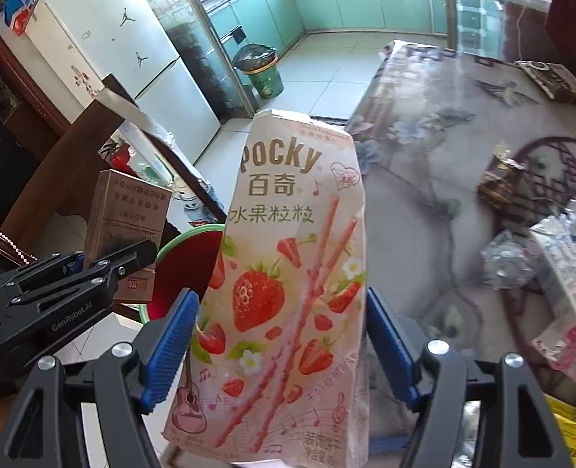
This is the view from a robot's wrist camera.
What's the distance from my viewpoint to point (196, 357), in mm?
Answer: Close to 99 mm.
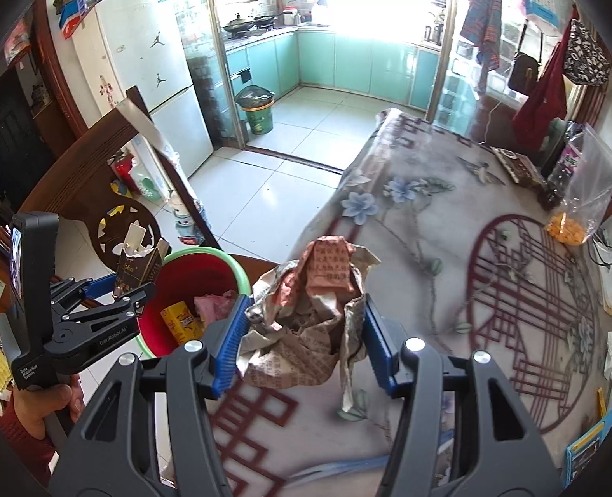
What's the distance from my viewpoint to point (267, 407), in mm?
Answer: Close to 221 mm.
